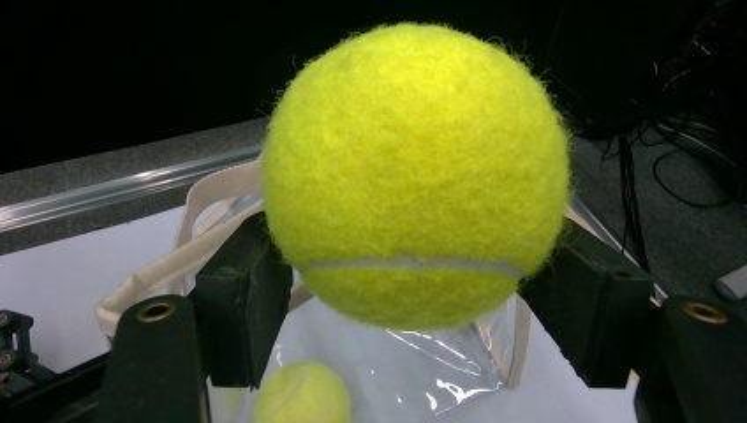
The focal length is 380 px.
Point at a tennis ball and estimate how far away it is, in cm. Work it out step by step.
Pixel: (302, 393)
Edge pixels: (258, 392), (347, 392)
Span in pixels = 347 - 258 = 89 px
Physical span ≈ 6.1 cm
Depth = focal length × physical span / span in pixels = 380 × 6.1 / 89 = 26.0 cm
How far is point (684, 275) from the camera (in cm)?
113.3
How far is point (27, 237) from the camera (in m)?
1.056
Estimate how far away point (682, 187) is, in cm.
133.9
